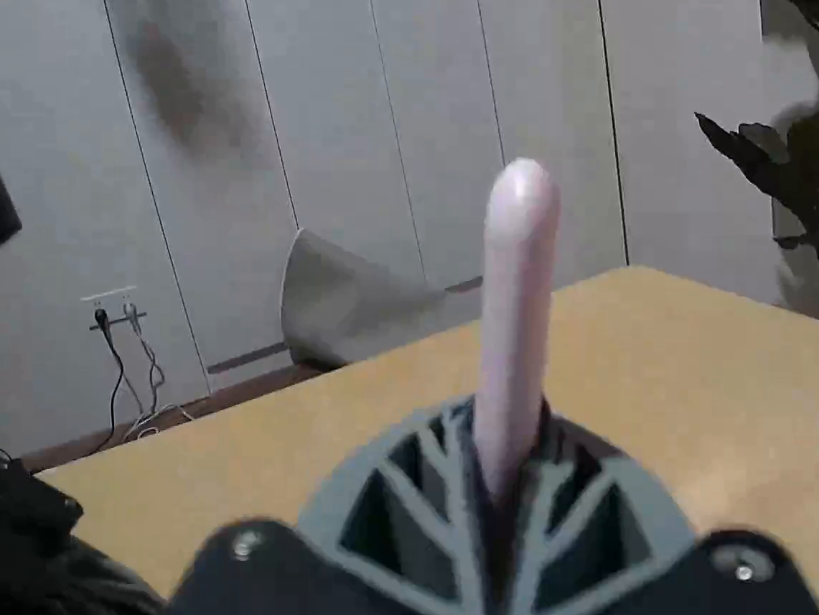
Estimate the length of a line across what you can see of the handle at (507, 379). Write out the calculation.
Physical size ≈ 4.9 cm
Edges: (497, 502), (527, 158)
Size in the image = √((527 - 497)² + (502 - 158)²) = 345 px
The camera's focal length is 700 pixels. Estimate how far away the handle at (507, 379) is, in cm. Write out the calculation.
Depth = focal length · physical size / size in the image = 700 · 4.9 / 345 = 9.9 cm
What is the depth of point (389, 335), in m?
2.22
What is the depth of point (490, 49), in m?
2.48
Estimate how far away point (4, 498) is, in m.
0.14
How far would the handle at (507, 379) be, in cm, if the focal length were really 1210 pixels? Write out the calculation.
Depth = focal length · physical size / size in the image = 1210 · 4.9 / 345 = 17.2 cm
